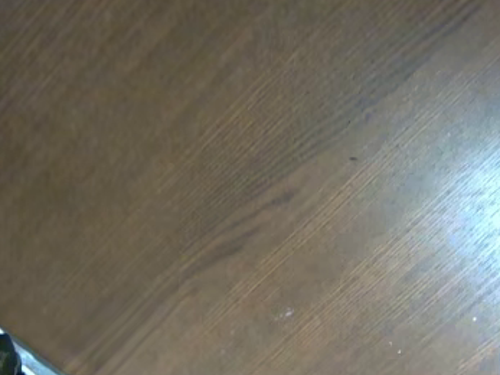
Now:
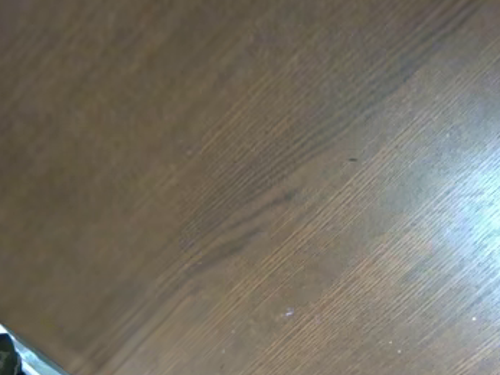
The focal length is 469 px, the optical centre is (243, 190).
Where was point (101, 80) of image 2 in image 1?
[98, 77]
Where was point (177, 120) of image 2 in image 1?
[176, 119]
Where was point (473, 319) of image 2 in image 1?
[474, 319]
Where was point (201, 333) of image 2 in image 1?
[199, 334]
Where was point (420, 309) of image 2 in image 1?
[420, 309]
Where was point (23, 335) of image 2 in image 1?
[20, 336]
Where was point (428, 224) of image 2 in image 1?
[429, 223]
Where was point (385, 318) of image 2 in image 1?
[385, 318]
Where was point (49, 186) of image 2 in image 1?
[46, 186]
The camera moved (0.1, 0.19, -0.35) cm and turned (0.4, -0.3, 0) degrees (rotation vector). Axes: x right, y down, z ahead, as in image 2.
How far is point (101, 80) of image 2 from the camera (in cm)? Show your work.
Same point in image 1: (98, 77)
Lens distortion: small
With the camera's turn undone = (98, 77) rotated by (-0.4, 0.3, 0) degrees = (101, 81)
Shift in y = 81 - 80 = 1 px, too small to triangulate
Depth ≈ 30.9 cm
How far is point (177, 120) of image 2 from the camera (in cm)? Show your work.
Same point in image 1: (176, 119)
Lens distortion: small
With the camera's turn undone = (176, 119) rotated by (-0.4, 0.3, 0) degrees = (179, 122)
Shift in x = 179 - 177 = 2 px, too small to triangulate
Depth ≈ 31.3 cm
